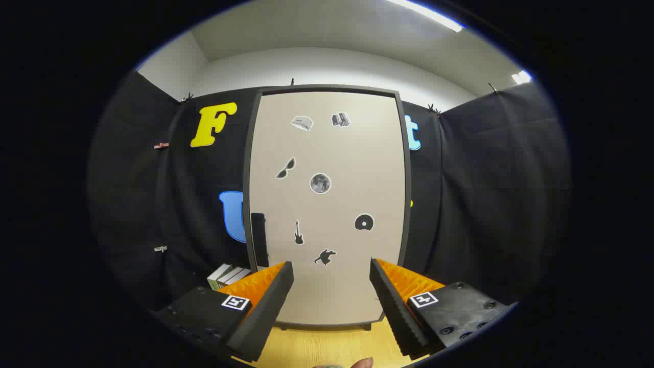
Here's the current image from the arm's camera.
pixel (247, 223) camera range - 0.35 metres.
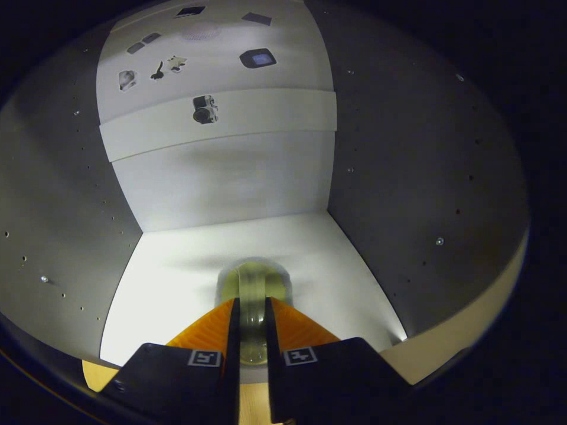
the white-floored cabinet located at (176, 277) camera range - 0.20 metres.
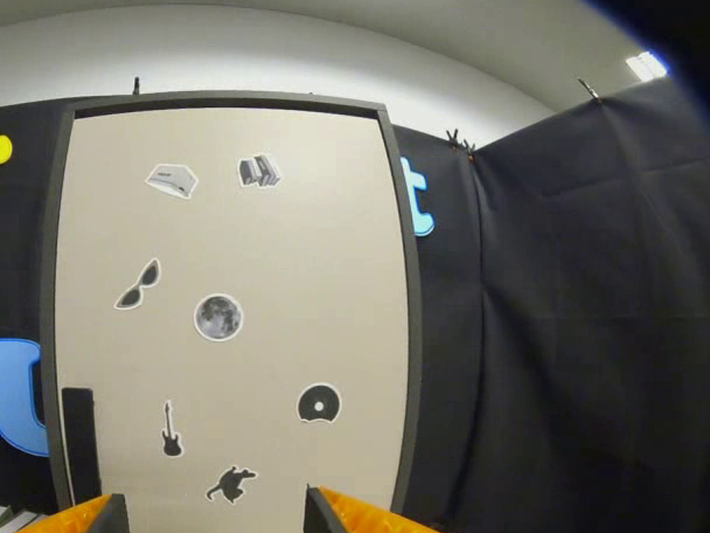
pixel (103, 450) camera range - 0.26 metres.
